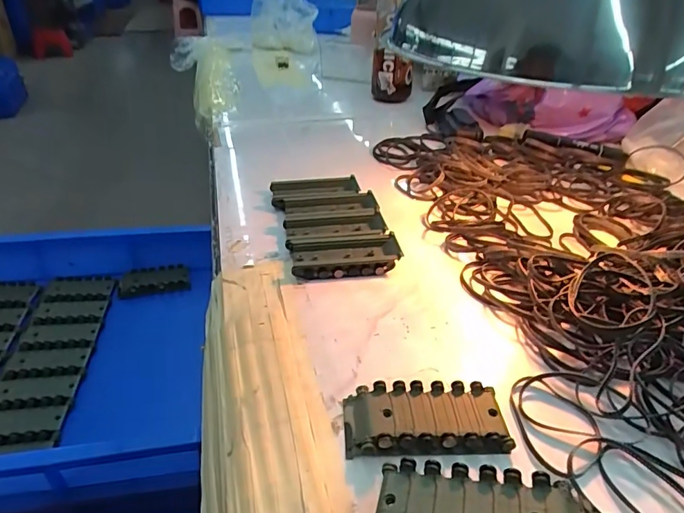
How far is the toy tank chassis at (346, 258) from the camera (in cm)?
43.5
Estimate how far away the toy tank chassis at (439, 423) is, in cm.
28.8
